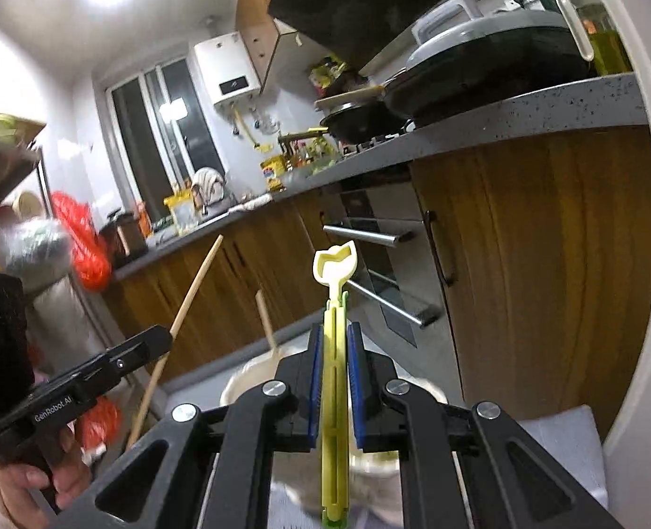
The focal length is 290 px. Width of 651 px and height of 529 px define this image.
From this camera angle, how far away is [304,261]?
5.130 ft

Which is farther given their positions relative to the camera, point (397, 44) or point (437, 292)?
point (397, 44)

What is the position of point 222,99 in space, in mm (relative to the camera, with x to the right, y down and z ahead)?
(-686, -1091, 1606)

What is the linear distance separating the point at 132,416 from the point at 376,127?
1.280 metres

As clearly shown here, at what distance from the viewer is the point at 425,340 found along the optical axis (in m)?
0.734

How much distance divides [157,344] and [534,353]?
0.485 metres

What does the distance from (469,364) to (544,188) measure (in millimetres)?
446

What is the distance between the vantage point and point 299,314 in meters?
1.610

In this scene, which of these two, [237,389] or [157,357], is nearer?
[157,357]

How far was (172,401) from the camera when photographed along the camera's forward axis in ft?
4.500

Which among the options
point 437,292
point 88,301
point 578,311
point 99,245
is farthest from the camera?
point 99,245

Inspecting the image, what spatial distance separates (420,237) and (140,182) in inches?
81.35

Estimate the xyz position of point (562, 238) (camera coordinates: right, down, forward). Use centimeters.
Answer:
(27.0, -2.9, 24.7)

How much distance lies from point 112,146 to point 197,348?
5.303ft

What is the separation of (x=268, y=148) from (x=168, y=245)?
36.92 inches

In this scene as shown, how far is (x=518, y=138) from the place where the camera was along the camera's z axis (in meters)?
0.250

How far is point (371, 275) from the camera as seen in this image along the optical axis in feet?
3.022

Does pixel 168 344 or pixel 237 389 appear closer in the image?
pixel 168 344

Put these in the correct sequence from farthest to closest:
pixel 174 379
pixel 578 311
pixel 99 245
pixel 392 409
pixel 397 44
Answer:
pixel 174 379, pixel 99 245, pixel 397 44, pixel 578 311, pixel 392 409

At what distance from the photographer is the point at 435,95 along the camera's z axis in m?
0.293

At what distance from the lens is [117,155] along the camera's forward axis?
1.636 m

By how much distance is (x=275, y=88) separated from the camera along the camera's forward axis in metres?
1.686

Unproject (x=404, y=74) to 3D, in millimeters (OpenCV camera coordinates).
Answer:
(96, -235, 293)
